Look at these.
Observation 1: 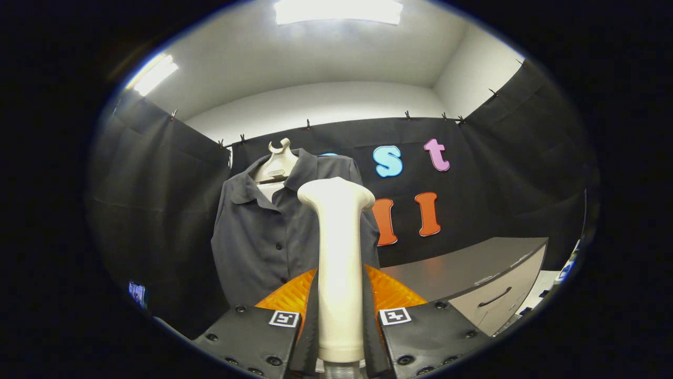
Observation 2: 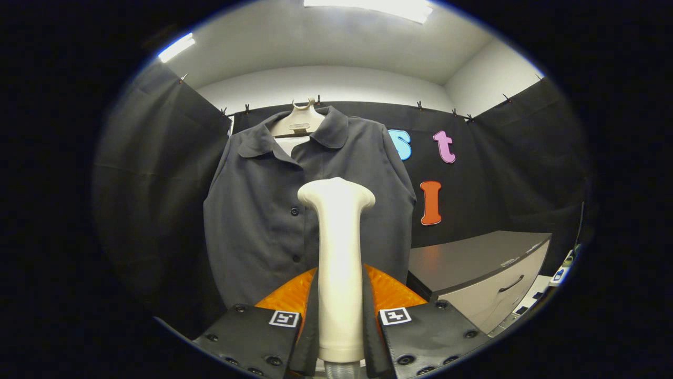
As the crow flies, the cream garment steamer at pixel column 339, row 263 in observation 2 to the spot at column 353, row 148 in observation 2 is 0.310 metres.
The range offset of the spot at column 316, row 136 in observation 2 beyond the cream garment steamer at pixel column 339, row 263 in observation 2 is 0.228 metres.
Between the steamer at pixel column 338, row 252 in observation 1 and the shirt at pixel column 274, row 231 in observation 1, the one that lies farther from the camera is the shirt.
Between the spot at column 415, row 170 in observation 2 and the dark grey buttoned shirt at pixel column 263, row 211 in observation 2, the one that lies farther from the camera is the spot at column 415, row 170 in observation 2.
